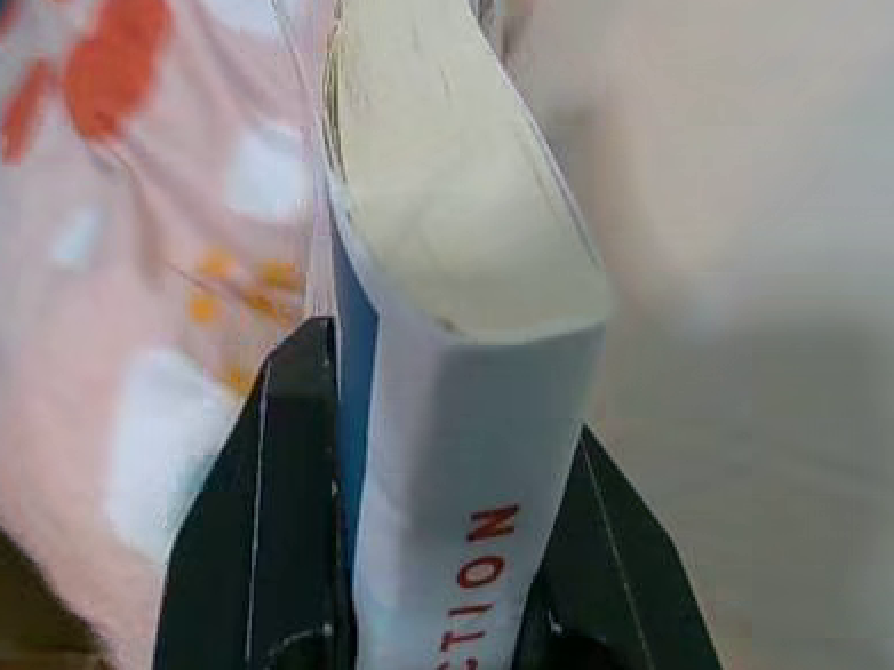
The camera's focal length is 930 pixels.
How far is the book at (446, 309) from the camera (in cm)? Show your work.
Physical size ≈ 1.8 cm
Edges: (336, 315), (608, 301)
Size in the image = √((608 − 336)² + (315 − 301)²) = 272 px
Depth = focal length × physical size / size in the image = 930 × 1.8 / 272 = 6.2 cm
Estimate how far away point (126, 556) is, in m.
0.340
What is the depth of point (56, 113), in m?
0.452
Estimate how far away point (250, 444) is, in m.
0.076
